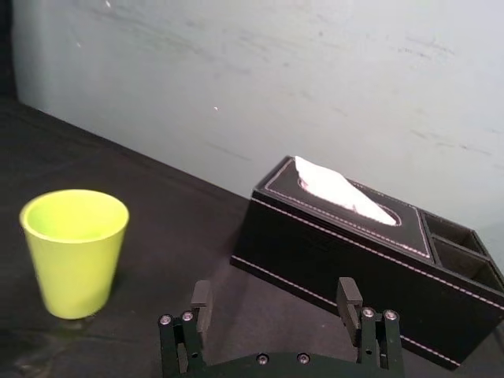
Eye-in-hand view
Input: How long would the yellow-green cup be if I held it up to a ruler (centimetres)?
Output: The overall length of the yellow-green cup works out to 9.4 centimetres.
Input: Range to the yellow-green cup (centimetres)?
Output: In camera coordinates, the yellow-green cup has a depth of 24.0 centimetres.
